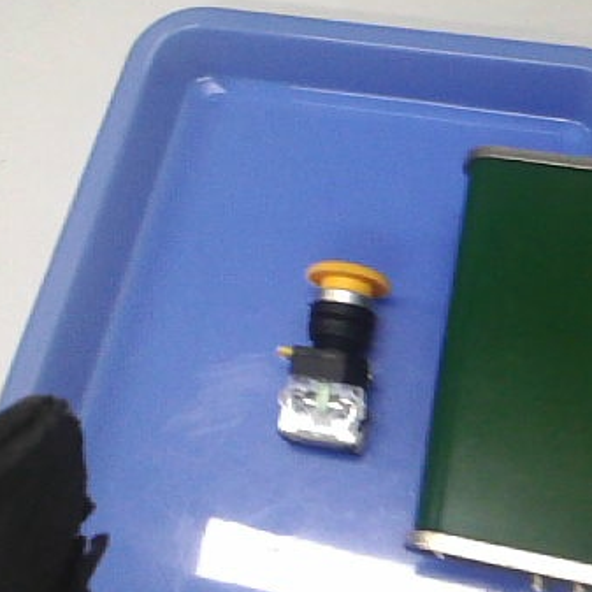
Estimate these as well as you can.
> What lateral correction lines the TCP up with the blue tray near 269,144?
left 5.0 cm
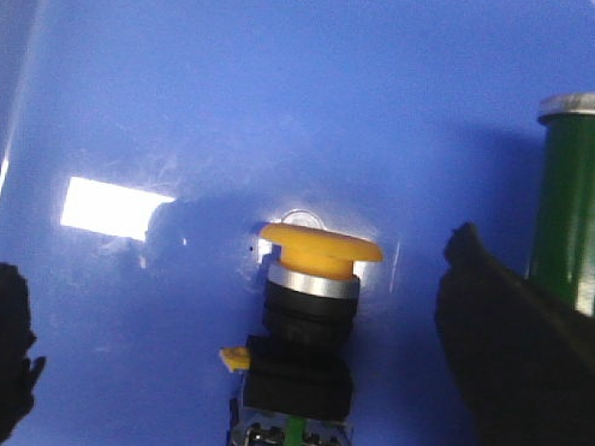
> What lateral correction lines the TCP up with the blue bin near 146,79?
left 2.8 cm
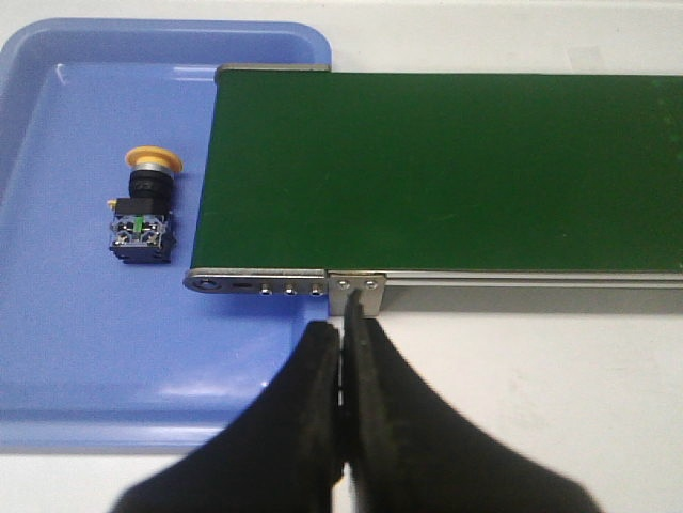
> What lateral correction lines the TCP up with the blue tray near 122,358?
left 13.1 cm
